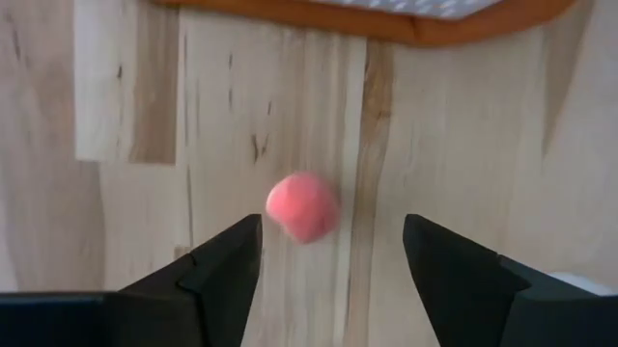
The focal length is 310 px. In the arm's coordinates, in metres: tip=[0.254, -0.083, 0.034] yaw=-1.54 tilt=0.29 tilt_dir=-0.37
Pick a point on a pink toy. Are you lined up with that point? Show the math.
Pink toy: pixel (301, 202)
Going straight down, the gripper lands at: (324, 211)
Offset right in the image ≈ -0.011 m
Offset up in the image ≈ 0.004 m
Image right, in the arm's axes = (cos(yaw), sin(yaw)) = (cos(-1.54), sin(-1.54)) = (0.031, -1.000)
Image up, in the arm's axes = (-sin(yaw), cos(yaw)) = (1.000, 0.031)
Move = offset right · image right + offset up · image up = -0.011 · (0.031, -1.000) + 0.004 · (1.000, 0.031) = (0.004, 0.011) m
New position = tip + move = (0.254, -0.083) + (0.004, 0.011) = (0.258, -0.072) m
Distance to move = √(0.004² + 0.011²) = 0.012 m
Lined up (within 0.02 m)? 0.012 < 0.02, so yes
